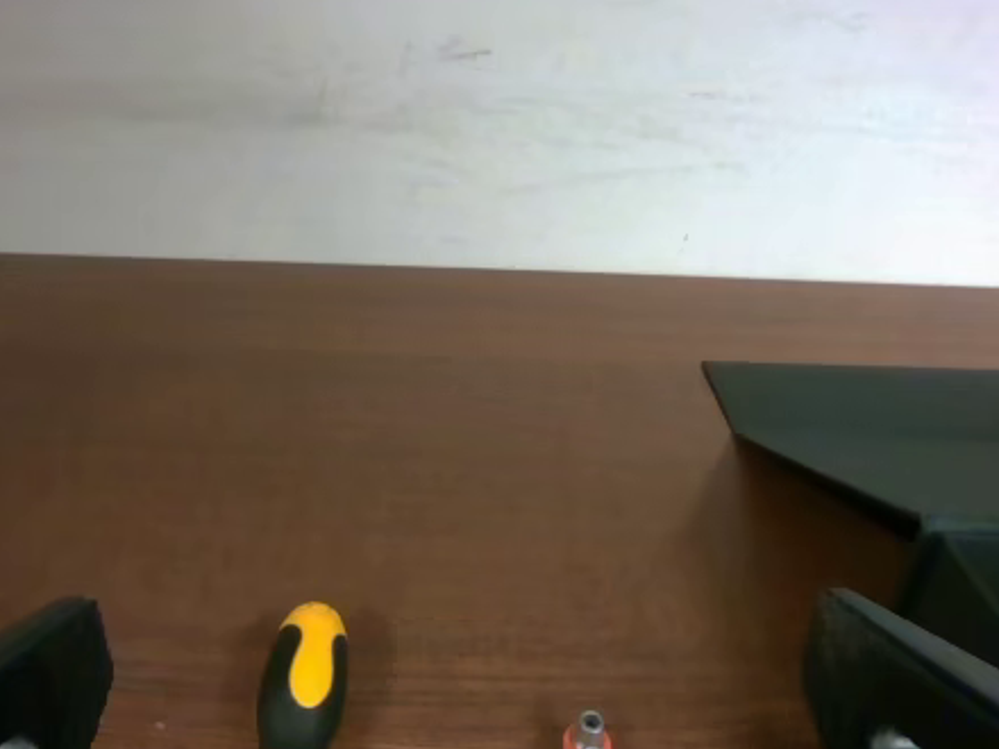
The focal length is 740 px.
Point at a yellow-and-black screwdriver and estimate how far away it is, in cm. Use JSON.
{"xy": [305, 677], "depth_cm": 24.8}
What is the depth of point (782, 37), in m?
0.527
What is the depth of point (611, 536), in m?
0.354
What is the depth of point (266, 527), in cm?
35.4
